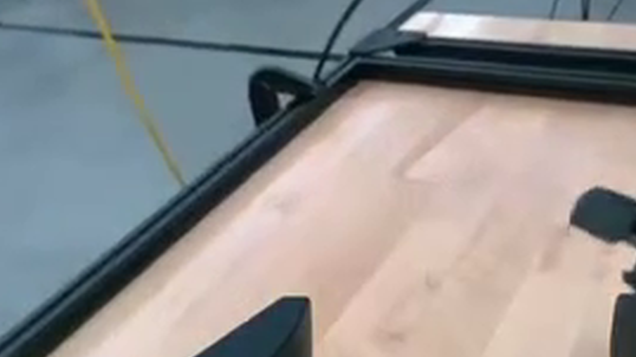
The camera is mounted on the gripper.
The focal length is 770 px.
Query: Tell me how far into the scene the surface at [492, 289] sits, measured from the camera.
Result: The camera is 467 mm from the surface at [492, 289].
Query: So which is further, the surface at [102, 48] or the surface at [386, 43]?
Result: The surface at [102, 48] is deeper.
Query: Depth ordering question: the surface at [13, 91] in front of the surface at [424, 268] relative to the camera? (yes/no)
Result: no
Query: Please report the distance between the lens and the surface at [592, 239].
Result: 489 mm.
